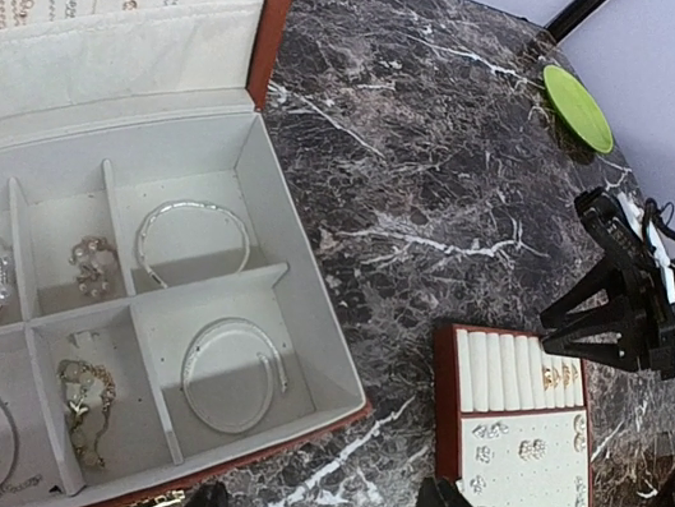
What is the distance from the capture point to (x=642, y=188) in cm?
64.9

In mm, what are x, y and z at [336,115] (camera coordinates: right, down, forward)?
(0, -111, 342)

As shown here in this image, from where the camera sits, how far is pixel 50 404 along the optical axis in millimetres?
161

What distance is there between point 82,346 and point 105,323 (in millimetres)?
20

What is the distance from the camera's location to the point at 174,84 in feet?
0.69

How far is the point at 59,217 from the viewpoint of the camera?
220 millimetres

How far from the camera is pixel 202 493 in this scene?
79 millimetres

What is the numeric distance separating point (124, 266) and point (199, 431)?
0.313 ft

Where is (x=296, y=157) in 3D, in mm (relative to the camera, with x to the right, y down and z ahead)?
(-29, -69, 308)

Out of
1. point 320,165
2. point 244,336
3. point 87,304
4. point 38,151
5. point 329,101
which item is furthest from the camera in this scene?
point 329,101

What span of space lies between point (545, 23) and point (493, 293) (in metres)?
0.66

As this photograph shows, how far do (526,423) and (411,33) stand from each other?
40.4 centimetres

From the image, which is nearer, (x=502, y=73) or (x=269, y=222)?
(x=269, y=222)

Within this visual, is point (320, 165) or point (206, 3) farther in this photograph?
point (320, 165)

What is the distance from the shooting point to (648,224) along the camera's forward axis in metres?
0.22

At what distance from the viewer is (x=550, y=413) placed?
0.29 metres

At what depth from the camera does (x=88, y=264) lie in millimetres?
219

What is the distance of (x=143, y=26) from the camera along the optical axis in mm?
175

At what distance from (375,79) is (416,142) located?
72 millimetres

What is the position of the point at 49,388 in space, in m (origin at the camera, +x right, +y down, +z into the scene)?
(-0.136, 0.063, 0.169)

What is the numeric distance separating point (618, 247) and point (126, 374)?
0.30 m

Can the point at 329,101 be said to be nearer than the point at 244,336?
No

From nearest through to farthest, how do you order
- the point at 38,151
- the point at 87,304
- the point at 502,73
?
1. the point at 38,151
2. the point at 87,304
3. the point at 502,73
